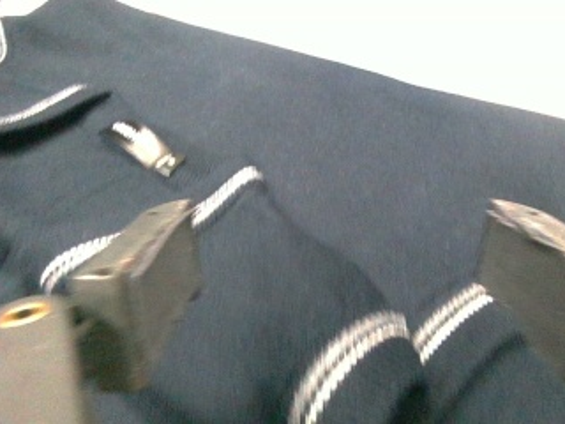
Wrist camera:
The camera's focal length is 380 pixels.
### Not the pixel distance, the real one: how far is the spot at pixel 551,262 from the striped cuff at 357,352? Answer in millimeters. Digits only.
76

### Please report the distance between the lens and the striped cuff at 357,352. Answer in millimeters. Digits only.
133

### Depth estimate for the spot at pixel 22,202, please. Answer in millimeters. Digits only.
207

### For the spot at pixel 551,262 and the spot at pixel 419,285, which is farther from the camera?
spot at pixel 419,285

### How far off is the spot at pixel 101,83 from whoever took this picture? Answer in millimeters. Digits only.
295

